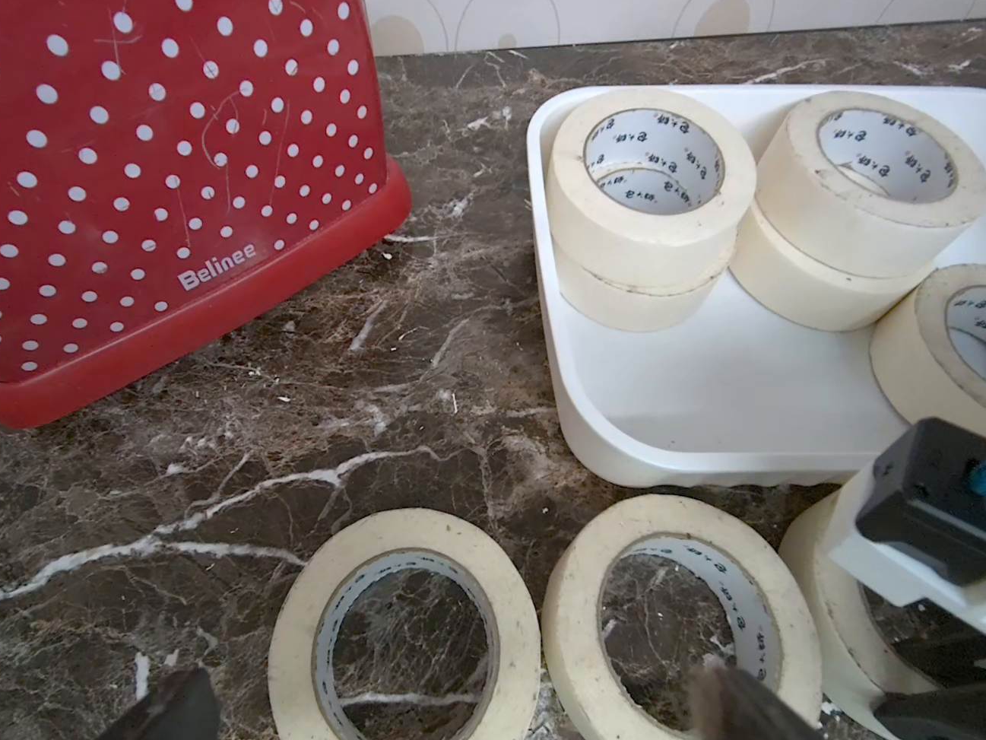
**Question:** If the robot kept only the left half of the image, would the part of the shallow glossy white storage box at 720,376 still be visible?
A) no
B) yes
**Answer:** A) no

**Question:** Seen from the wrist camera, should the robot steer its gripper left or right to approach the freed roll at 294,661?
A) left
B) right
**Answer:** A) left

**Question:** From the viewpoint of someone looking back toward the camera, is the freed roll at 294,661 on their left or right?
A) left
B) right
**Answer:** B) right

